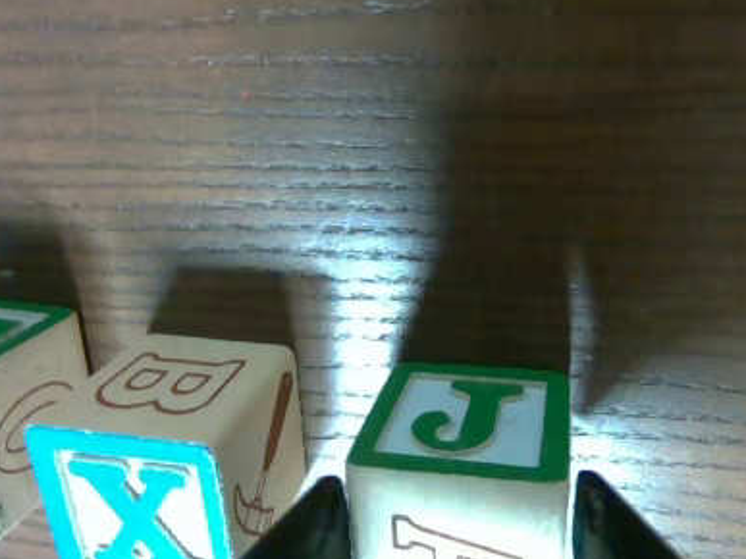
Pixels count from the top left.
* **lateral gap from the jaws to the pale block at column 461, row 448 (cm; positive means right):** 0.2
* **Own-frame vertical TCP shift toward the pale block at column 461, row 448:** up
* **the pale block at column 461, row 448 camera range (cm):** 8.7
